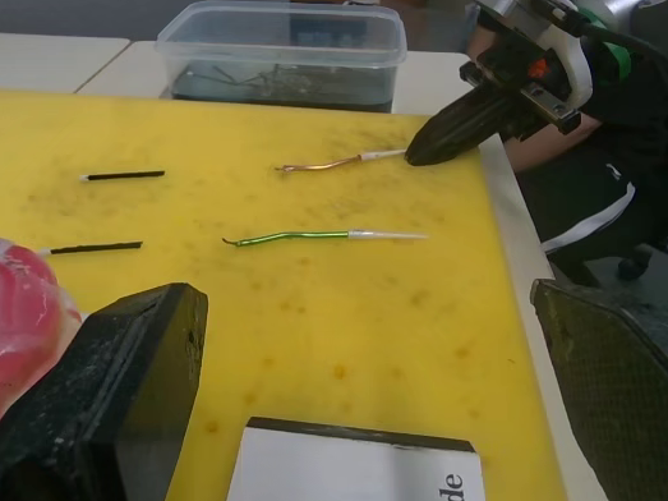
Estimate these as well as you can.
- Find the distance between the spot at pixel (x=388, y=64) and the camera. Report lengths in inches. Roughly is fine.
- 15 inches.
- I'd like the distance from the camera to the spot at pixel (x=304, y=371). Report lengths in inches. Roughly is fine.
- 8 inches.
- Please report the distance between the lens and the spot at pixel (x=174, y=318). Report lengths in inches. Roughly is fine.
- 3 inches.
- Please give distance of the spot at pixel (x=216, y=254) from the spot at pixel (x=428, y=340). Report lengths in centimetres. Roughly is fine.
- 11 centimetres.
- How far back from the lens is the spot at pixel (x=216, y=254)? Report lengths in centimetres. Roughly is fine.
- 26 centimetres.
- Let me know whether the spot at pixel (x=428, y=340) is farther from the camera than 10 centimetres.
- Yes.
